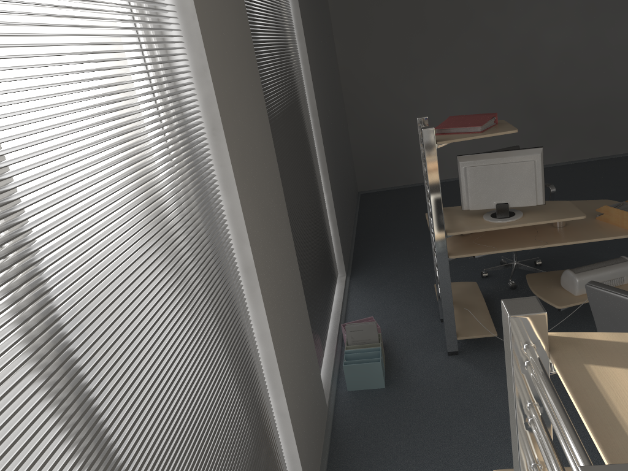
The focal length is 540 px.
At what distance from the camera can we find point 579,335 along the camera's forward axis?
1.11 meters

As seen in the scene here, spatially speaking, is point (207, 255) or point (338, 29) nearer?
point (207, 255)

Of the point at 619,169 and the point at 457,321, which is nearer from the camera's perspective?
the point at 457,321

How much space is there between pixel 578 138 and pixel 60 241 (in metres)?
7.76

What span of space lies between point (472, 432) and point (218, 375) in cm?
179

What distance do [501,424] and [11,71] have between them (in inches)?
113

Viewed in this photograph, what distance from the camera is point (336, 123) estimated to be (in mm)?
6205

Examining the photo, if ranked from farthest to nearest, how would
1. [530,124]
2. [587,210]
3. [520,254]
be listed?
[530,124] → [520,254] → [587,210]

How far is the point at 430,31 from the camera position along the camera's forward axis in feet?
23.8

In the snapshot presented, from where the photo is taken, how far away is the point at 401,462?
113 inches

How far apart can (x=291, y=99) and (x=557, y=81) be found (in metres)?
4.94

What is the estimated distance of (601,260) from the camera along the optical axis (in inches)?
183

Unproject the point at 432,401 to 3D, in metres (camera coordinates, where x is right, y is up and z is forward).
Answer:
(0.72, -1.01, 3.30)

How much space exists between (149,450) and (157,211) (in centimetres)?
63

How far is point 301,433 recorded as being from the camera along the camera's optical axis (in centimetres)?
260

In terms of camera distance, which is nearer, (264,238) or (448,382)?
(264,238)

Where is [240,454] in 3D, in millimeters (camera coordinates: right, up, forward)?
(-262, -776, 1931)

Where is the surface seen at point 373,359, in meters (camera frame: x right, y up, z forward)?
(0.39, -0.80, 3.51)

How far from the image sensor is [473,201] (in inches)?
140

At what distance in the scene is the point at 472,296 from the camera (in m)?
4.18

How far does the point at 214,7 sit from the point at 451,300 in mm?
2361

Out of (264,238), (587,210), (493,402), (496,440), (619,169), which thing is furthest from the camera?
(619,169)

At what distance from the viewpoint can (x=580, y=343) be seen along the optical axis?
1.09 m
